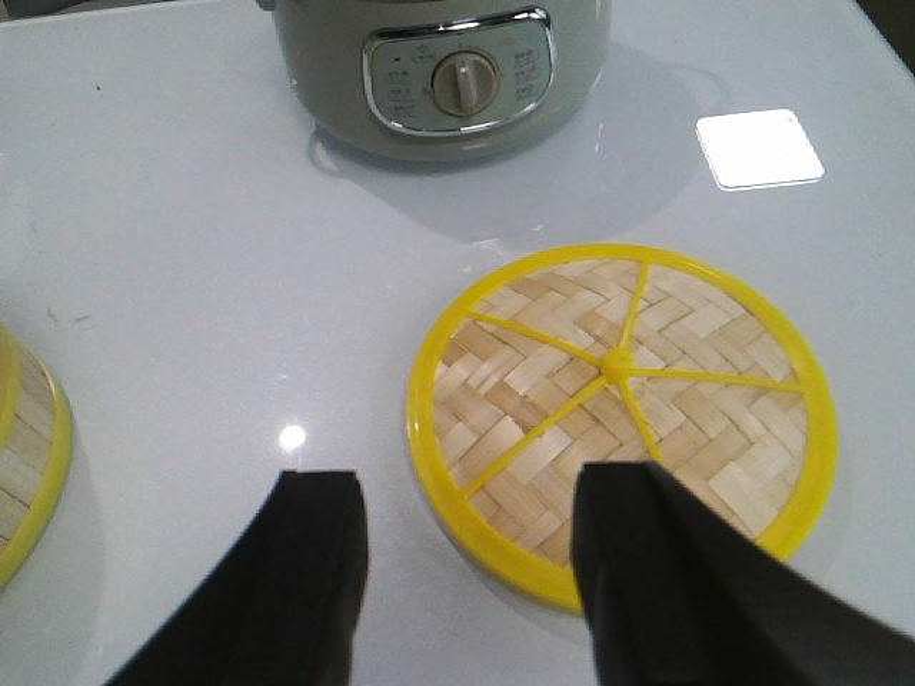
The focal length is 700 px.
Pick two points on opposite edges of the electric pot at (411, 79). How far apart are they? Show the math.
True size ≈ 21.4 cm
Opposite edges: (292, 80), (594, 80)
Size in pixels = 594 - 292 = 302 px
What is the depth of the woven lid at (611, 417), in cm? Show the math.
True size ≈ 22.0 cm
Opposite edges: (416, 468), (817, 364)
Size in pixels = sqrt((817 - 416)^2 + (468 - 364)^2) = 414 px
Distance = focal length * true size / size in pixels = 700 * 22.0 / 414 = 37.2 cm
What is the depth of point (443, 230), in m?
0.488
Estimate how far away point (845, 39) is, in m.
0.583
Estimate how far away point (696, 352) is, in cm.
37.3
